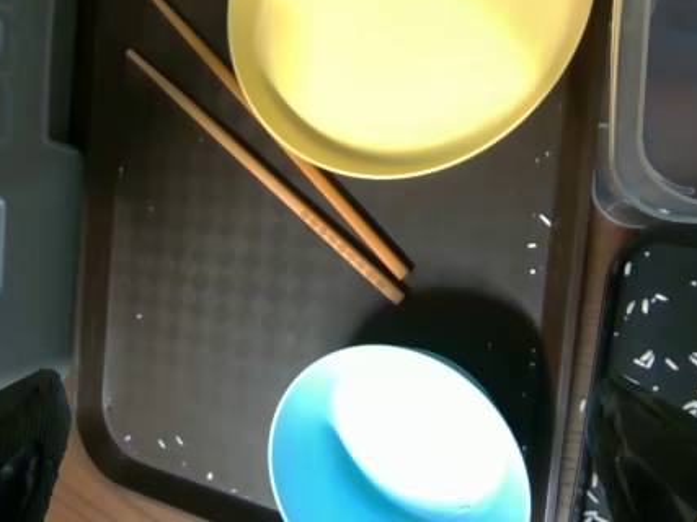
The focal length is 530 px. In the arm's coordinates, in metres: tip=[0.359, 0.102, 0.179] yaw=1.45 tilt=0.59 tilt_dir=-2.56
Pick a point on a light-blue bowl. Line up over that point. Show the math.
Light-blue bowl: pixel (394, 447)
Spot straight below the gripper: (469, 300)
Offset right in the picture ≈ -0.038 m
Offset up in the picture ≈ -0.079 m
Picture right, in the arm's axes = (cos(yaw), sin(yaw)) = (cos(1.45), sin(1.45)) = (0.121, 0.993)
Picture up, in the arm's axes = (-sin(yaw), cos(yaw)) = (-0.993, 0.121)
Move = offset right * picture right + offset up * picture up = -0.038 * (0.121, 0.993) + (-0.079) * (-0.993, 0.121) = (0.074, -0.047) m
Goal = tip + move = (0.359, 0.102) + (0.074, -0.047) = (0.433, 0.055) m
Length of the move = sqrt(0.074^2 + (-0.047)^2) = 0.088 m
Lined up already (within 0.02 m)? 0.088 >= 0.02, so no
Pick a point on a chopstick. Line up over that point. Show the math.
Chopstick: pixel (266, 176)
Spot straight below the gripper: (469, 300)
Offset right in the picture ≈ -0.114 m
Offset up in the picture ≈ 0.066 m
Picture right, in the arm's axes = (cos(yaw), sin(yaw)) = (cos(1.45), sin(1.45)) = (0.121, 0.993)
Picture up, in the arm's axes = (-sin(yaw), cos(yaw)) = (-0.993, 0.121)
Move = offset right * picture right + offset up * picture up = -0.114 * (0.121, 0.993) + 0.066 * (-0.993, 0.121) = (-0.079, -0.105) m
Goal = tip + move = (0.359, 0.102) + (-0.079, -0.105) = (0.280, -0.003) m
Length of the move = sqrt((-0.079)^2 + (-0.105)^2) = 0.131 m
Lined up already (within 0.02 m)? 0.131 >= 0.02, so no
